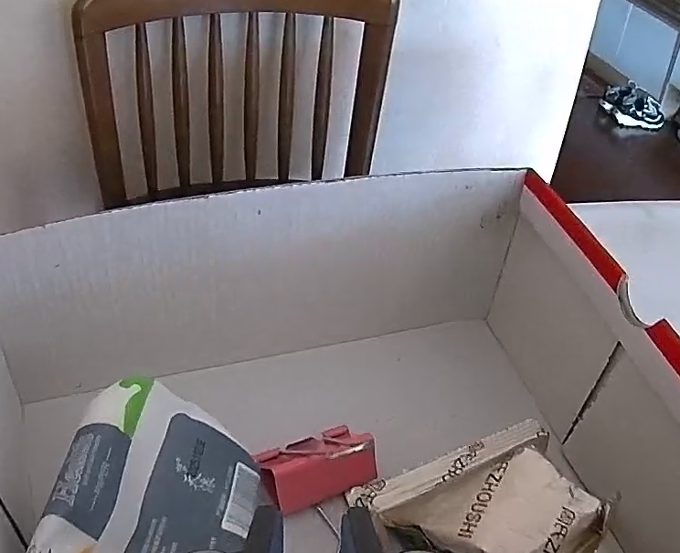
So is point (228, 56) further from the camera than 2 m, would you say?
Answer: no
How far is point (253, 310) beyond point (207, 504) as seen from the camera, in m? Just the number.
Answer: 0.087
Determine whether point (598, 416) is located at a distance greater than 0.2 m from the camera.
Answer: yes
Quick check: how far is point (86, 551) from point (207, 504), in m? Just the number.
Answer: 0.057
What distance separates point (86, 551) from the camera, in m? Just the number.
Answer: 0.218
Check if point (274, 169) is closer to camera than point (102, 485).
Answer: no
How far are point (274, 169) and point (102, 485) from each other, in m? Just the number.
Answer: 0.915
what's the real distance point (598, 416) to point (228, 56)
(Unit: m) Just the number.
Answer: 0.841
